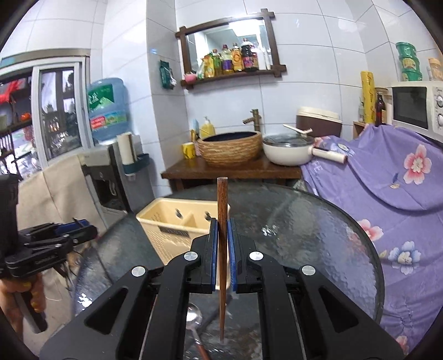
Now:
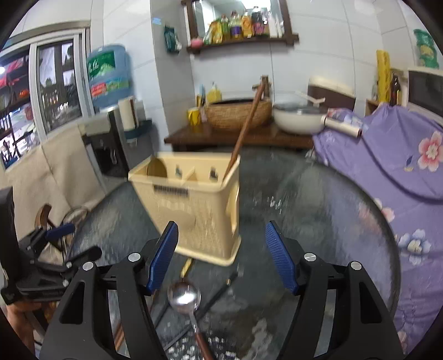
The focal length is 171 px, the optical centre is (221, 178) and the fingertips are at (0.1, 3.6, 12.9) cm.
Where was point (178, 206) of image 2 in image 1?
[180, 243]
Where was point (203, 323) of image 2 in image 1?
[204, 337]
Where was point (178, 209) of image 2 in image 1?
[180, 244]
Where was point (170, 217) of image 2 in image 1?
[173, 251]
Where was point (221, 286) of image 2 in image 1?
[218, 307]
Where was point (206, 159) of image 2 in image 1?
[202, 204]
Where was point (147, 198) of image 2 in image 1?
[152, 237]
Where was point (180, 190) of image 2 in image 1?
[182, 231]
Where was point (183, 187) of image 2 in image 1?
[184, 229]
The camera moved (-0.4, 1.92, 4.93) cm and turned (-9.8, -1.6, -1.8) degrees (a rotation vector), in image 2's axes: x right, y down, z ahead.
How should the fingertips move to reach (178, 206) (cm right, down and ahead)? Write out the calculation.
Same point in image 1: (180, 243)
Lens distortion: small
Without the rotation = (180, 243) rotated by (9.8, 1.6, 1.8) degrees = (185, 210)
Parallax in x = 185 − 178 = 7 px, too small to triangulate
Depth ≈ 20.3 cm
Right of the camera = (x − centre x) × depth ÷ focal length = (178 − 221) × 20.3 ÷ 171 = -5.1 cm
Down from the camera = (y − centre y) × depth ÷ focal length = (206 − 178) × 20.3 ÷ 171 = 3.3 cm
From the fingertips = (right, down, depth) − fingertips = (-5.1, 3.3, 20.3) − (0.1, 3.6, 12.9) = (-5.2, -0.3, 7.4) cm
Between the fingers? no
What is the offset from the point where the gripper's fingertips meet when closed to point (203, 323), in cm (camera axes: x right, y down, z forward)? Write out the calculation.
Same point in image 1: (204, 337)
Lens distortion: too large to triangulate
Depth ≈ 16.8 cm
Right of the camera ≈ -2.5 cm
Down from the camera ≈ 19.6 cm
From the fingertips = (right, down, depth) − fingertips = (-2.5, 19.6, 16.8) − (0.1, 3.6, 12.9) = (-2.6, 16.0, 3.9) cm
Between the fingers? no
